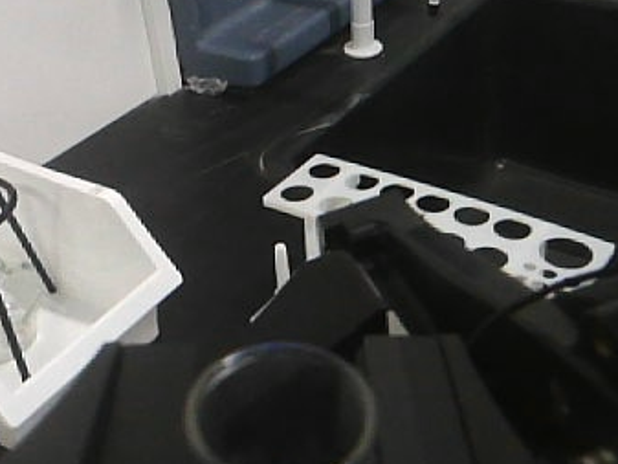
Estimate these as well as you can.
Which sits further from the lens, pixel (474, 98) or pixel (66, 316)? pixel (474, 98)
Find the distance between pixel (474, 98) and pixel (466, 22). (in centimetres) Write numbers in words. eleven centimetres
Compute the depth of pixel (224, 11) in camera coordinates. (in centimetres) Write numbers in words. one hundred centimetres
